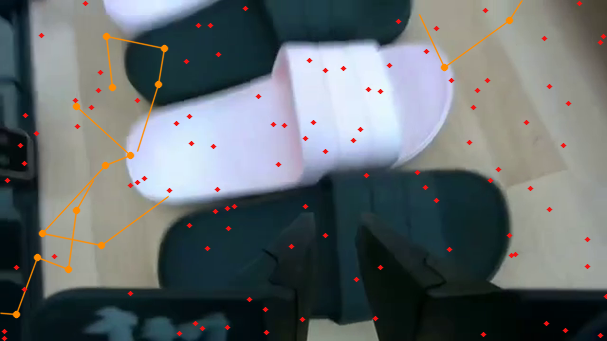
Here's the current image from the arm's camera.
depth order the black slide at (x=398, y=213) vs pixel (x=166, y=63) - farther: pixel (x=166, y=63)
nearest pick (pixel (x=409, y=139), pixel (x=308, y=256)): pixel (x=308, y=256)
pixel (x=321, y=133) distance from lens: 19.8 cm
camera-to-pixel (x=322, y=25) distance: 23.0 cm
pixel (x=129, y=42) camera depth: 26.8 cm
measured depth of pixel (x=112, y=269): 24.9 cm
